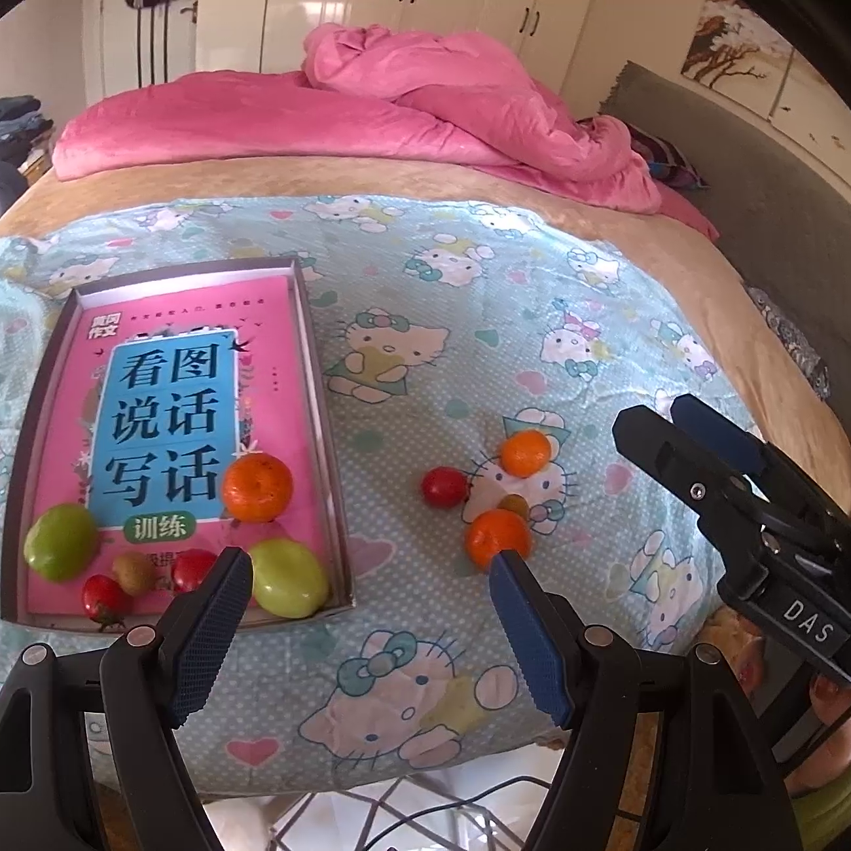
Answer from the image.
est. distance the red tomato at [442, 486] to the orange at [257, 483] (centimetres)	11.9
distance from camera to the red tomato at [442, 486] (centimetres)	26.4
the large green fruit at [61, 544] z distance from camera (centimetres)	17.7
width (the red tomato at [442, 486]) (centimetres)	3.2
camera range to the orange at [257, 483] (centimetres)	21.8
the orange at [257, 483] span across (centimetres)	4.1
